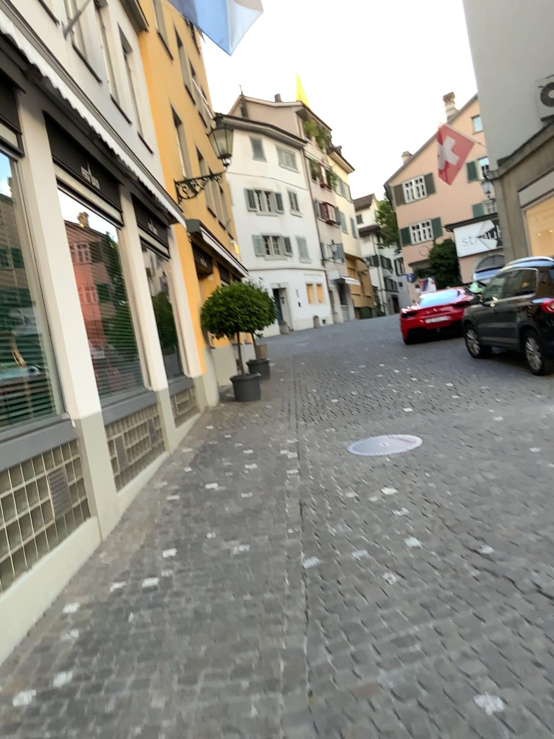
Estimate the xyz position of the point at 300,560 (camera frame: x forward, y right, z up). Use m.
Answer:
(3.61, 0.14, -1.17)

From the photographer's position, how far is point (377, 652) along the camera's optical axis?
8.35ft

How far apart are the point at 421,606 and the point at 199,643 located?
41.5 inches

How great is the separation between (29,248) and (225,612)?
2.96 meters

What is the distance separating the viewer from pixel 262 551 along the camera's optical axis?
3.83m

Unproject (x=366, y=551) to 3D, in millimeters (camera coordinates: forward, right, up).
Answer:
(3586, 534, -1116)

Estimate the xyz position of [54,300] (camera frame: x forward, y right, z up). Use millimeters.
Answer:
(4539, -1644, 455)

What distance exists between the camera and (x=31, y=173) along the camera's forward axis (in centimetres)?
447

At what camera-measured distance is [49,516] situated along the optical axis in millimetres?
3820

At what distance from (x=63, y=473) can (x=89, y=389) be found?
74cm

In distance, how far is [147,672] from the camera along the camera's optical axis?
8.73ft

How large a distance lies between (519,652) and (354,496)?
224cm

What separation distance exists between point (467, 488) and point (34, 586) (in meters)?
2.90

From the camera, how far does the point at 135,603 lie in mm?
3371

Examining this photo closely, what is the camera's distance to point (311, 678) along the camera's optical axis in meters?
2.45

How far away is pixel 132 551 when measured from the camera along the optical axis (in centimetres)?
418

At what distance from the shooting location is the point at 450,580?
3078 mm
